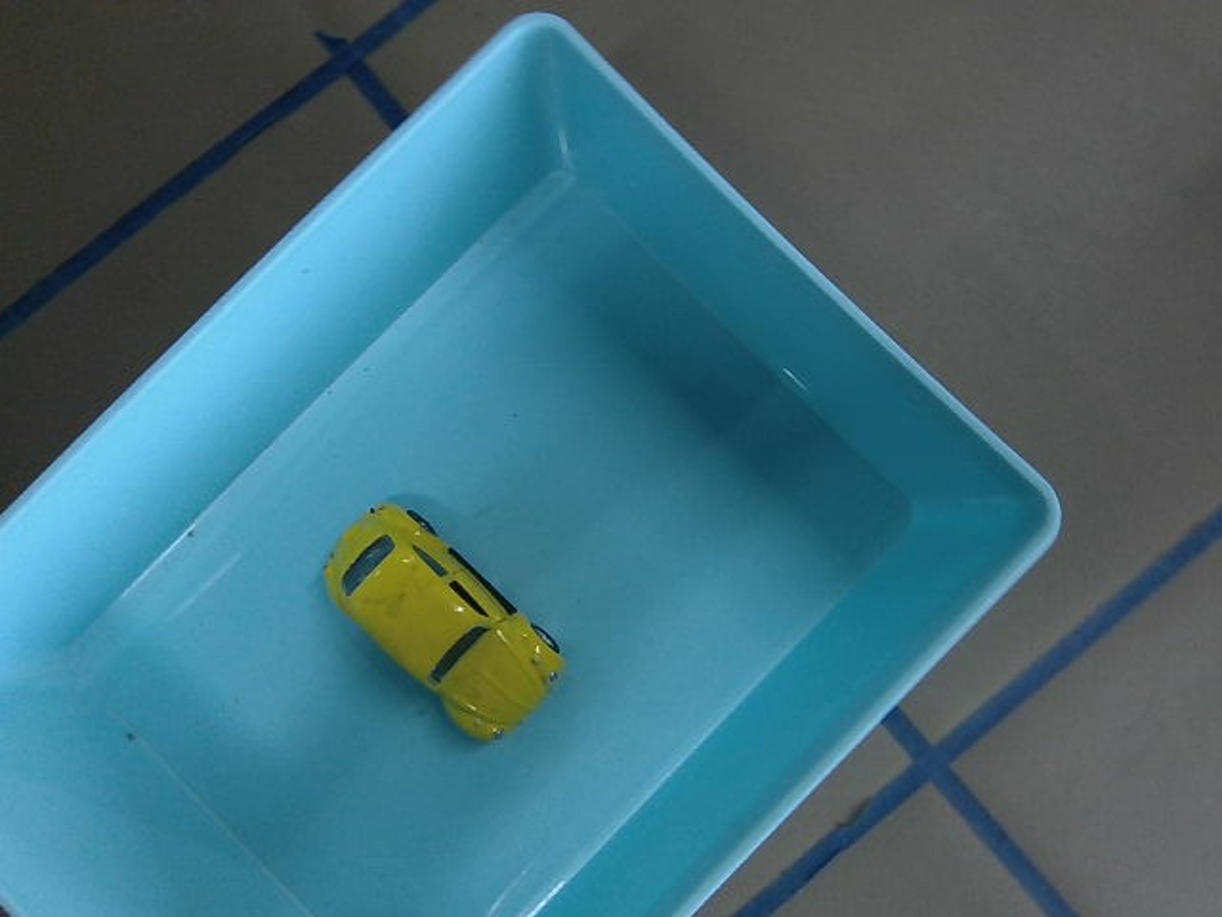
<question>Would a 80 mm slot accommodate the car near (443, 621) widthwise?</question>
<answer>Yep</answer>
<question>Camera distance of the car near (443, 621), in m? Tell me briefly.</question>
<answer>Seen from the camera, the car near (443, 621) lies at a depth of 0.339 m.</answer>
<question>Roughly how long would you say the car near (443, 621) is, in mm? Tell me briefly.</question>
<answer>In the real world, the longest dimension of the car near (443, 621) is about 106 mm.</answer>
